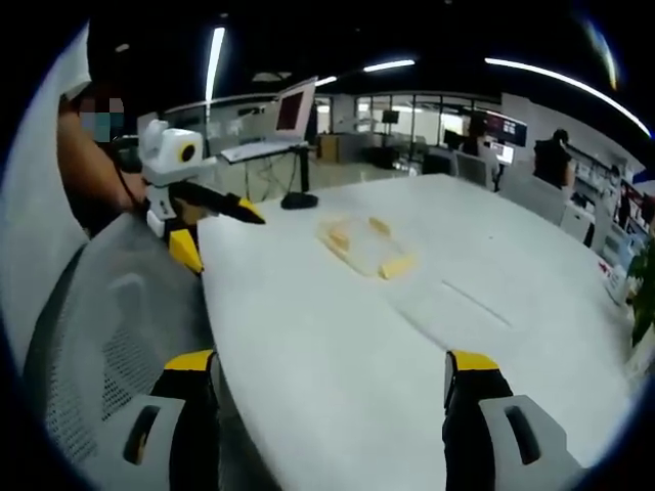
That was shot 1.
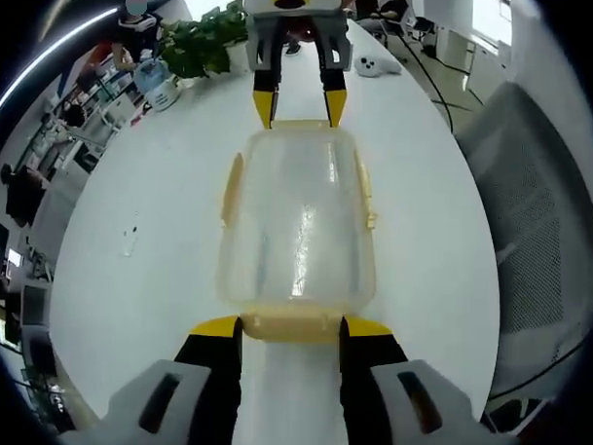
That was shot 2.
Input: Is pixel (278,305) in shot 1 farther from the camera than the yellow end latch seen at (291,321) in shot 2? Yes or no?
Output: Yes
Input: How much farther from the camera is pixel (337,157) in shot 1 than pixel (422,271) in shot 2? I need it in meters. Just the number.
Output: 4.585
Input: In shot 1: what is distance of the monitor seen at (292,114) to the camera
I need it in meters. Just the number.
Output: 0.687
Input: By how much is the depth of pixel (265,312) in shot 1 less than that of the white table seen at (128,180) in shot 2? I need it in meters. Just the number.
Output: 0.128
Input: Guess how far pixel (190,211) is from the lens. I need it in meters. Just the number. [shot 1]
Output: 0.266
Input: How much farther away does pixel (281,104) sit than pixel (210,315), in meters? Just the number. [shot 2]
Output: 0.165
